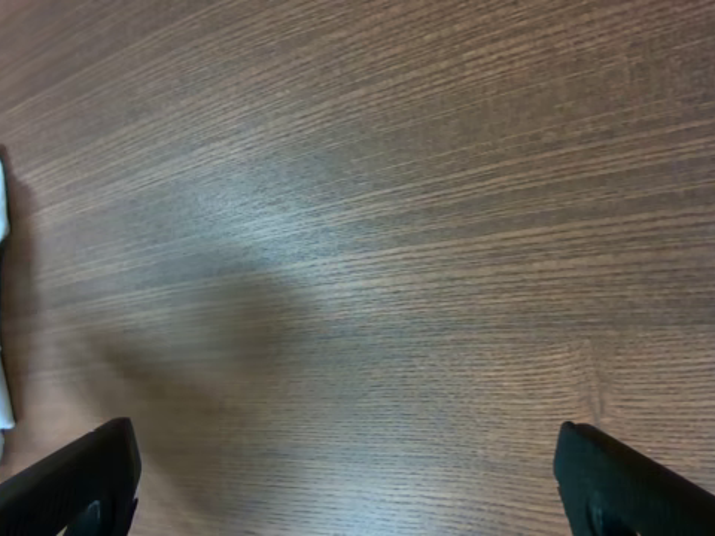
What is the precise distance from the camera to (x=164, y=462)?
11.58 inches

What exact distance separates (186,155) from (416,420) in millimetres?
176

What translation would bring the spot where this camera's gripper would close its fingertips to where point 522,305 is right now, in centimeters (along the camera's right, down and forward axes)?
(6.5, -2.0, 9.4)

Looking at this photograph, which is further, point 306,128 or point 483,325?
point 306,128

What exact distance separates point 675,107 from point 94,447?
188 millimetres

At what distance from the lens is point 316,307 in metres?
0.230

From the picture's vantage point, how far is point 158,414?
0.290 metres

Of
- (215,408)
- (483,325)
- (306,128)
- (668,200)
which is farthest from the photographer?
(215,408)

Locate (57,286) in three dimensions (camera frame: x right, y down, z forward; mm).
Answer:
(-198, 12, 317)

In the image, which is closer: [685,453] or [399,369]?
[685,453]

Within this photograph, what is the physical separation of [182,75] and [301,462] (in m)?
0.208

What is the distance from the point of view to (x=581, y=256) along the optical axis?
177 mm

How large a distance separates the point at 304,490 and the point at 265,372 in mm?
64

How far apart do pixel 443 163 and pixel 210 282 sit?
0.138 m

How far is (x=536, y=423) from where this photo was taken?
0.192 m

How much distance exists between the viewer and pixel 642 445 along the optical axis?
177mm

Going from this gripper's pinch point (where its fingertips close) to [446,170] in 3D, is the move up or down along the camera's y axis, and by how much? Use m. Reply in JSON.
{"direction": "up", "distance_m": 0.074}

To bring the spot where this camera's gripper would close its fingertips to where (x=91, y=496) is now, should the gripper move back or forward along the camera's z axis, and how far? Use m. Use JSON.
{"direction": "back", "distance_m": 0.017}

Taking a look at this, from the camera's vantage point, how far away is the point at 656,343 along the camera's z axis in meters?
0.170

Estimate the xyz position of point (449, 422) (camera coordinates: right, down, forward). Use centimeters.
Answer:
(4.0, 6.7, 20.9)

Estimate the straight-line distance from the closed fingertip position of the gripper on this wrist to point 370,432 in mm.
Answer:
139

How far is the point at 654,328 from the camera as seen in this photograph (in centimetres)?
17.0

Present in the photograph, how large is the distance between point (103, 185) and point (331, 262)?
0.517 ft

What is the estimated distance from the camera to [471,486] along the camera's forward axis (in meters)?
0.208

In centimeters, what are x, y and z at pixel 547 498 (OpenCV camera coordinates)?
(7.7, 9.3, 19.5)

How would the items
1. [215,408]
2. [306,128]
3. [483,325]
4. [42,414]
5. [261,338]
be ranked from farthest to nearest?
1. [42,414]
2. [215,408]
3. [261,338]
4. [306,128]
5. [483,325]

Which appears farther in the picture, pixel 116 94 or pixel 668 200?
pixel 116 94
